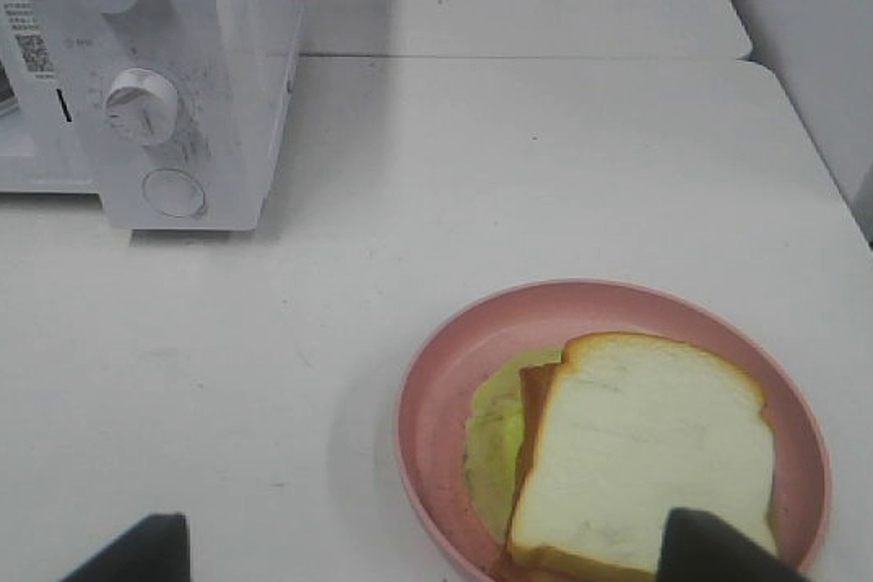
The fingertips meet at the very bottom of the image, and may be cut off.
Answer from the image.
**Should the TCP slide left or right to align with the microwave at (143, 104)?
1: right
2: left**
2

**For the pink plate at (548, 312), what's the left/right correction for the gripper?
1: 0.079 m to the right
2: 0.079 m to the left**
1

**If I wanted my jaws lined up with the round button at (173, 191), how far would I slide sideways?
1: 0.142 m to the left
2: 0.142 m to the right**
1

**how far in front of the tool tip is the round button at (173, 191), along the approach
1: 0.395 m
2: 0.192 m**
1

